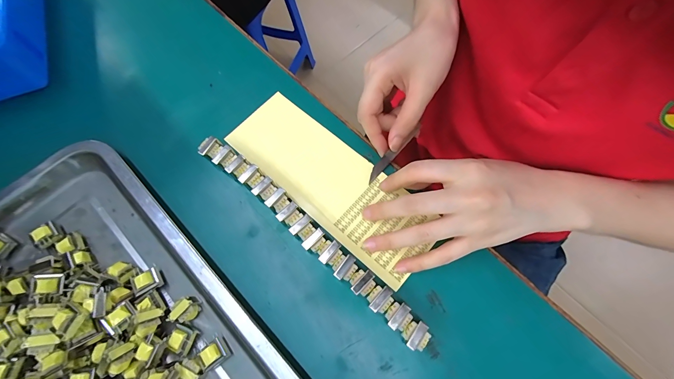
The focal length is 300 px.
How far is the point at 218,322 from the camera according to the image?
0.809ft

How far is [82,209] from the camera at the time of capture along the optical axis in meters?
0.28

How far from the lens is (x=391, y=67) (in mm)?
256

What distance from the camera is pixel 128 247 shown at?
268 millimetres

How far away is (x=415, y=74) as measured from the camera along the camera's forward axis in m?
0.26

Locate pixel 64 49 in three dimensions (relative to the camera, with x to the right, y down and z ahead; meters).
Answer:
(-0.343, -0.177, 0.382)

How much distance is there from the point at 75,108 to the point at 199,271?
0.34 metres

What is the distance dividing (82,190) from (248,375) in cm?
23.1

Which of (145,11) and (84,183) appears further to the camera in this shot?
(145,11)

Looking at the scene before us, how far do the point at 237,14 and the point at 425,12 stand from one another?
57.7 centimetres

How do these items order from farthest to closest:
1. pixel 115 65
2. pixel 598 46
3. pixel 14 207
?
pixel 115 65, pixel 14 207, pixel 598 46

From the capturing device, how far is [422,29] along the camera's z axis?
0.27 metres

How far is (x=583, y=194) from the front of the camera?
231 millimetres

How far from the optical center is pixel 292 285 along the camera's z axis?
9.92 inches

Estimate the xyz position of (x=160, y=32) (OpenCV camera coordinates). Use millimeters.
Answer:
(-285, -254, 491)

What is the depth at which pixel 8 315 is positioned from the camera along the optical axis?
0.24 meters

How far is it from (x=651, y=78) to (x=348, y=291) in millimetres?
247

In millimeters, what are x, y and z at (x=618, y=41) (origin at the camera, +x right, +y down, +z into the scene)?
(171, -90, 184)

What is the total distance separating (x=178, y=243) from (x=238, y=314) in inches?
3.03

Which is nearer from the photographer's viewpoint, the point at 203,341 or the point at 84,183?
the point at 203,341

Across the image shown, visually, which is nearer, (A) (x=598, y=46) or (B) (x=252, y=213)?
(A) (x=598, y=46)

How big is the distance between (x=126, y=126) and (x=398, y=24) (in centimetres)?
120.6

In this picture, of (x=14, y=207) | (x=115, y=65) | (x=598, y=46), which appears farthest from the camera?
(x=115, y=65)
